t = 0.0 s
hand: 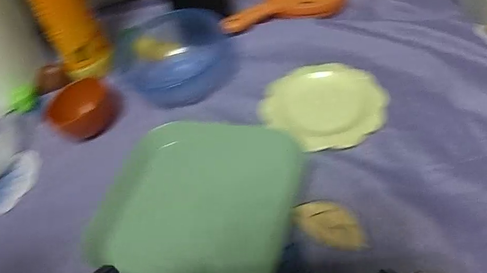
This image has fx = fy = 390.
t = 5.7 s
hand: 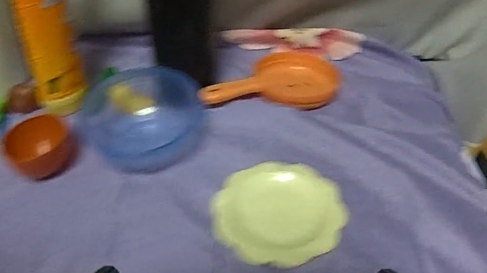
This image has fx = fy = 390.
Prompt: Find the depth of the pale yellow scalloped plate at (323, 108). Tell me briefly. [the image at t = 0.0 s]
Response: Around 303 millimetres.

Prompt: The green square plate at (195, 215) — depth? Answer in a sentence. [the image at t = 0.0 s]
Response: The camera is 271 millimetres from the green square plate at (195, 215).

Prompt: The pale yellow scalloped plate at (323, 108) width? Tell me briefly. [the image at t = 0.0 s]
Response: 105 millimetres, roughly.

